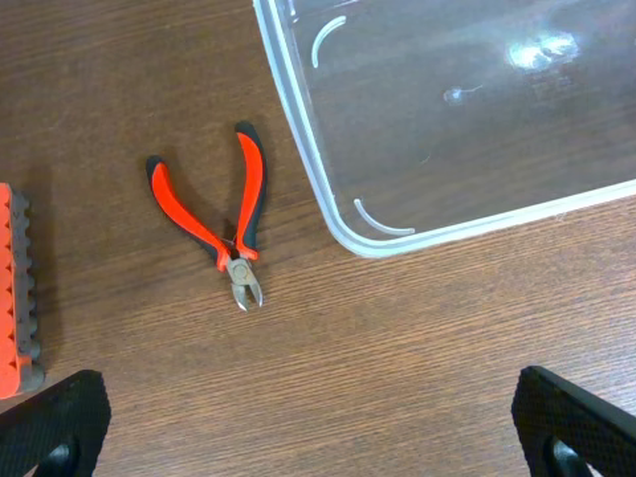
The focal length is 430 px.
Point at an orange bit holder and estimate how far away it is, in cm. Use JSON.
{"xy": [13, 372], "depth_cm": 22.7}
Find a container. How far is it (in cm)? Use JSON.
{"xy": [488, 114], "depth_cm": 25.7}
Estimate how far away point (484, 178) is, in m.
0.25
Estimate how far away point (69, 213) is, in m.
0.27
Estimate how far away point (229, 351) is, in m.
0.24
